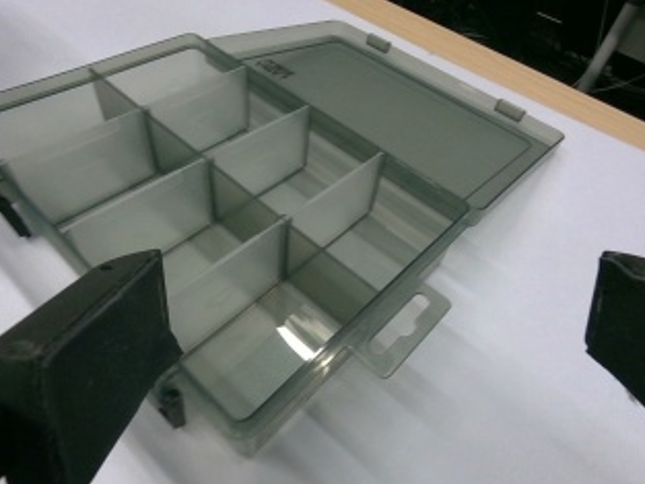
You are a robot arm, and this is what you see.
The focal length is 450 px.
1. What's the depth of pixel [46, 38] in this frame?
32.7cm.
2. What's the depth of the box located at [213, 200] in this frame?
21.3cm.
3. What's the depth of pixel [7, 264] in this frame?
20.1cm.
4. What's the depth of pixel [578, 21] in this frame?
158.1cm.
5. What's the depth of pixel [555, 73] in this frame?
167.1cm.
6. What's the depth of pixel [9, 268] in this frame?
19.9cm.
